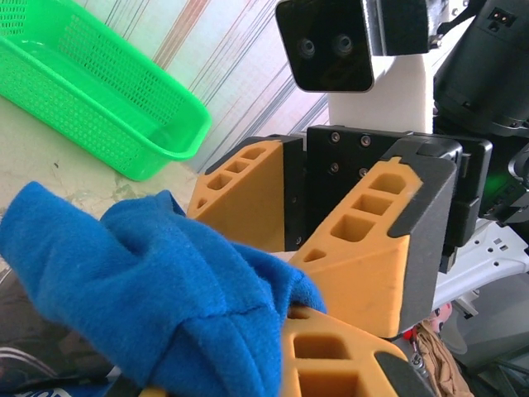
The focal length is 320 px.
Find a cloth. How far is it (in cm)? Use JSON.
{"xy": [184, 306], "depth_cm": 5.5}
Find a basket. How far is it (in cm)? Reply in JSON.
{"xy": [69, 70], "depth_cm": 59.2}
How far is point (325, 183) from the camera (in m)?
0.165
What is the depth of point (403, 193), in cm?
10.1
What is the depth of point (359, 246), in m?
0.090
